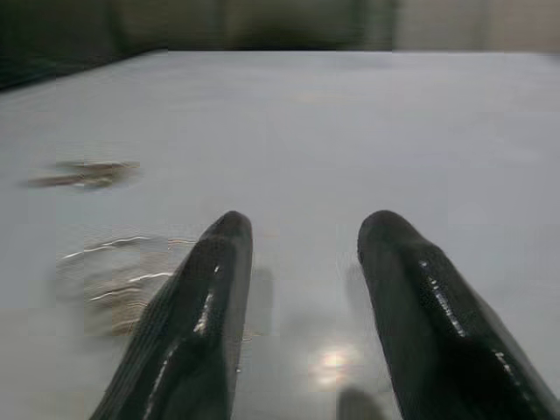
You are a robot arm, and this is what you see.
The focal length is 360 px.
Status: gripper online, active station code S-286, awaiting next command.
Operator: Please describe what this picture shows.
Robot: The picture shows two dark gripper fingers over a smooth, pale grey surface, with a blurry transparent object and a small brownish object on the left and a dim, blurred background at the top.
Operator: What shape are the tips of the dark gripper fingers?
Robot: The tips of the gripper fingers are rounded.
Operator: Can you tell if the point at (82, 174) is more than 200 millimeters away from the camera?
Robot: Yes.
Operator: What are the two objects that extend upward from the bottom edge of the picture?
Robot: They are the two fingers of a gripper.
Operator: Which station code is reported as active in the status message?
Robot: The active station code is S-286.
Operator: How far does point (88, 395) lie from the point of view of this shot? Report lengths in millimeters. Reply in plain English.
Robot: In this image, the depth of point (88, 395) is roughly 119 millimeters.
Operator: Not the pixel distance, the real one: how far is point (136, 288) from point (234, 229)? Report lengths in millimeters. Reply in plain English.
Robot: The distance of point (136, 288) from point (234, 229) is about 99 millimeters.
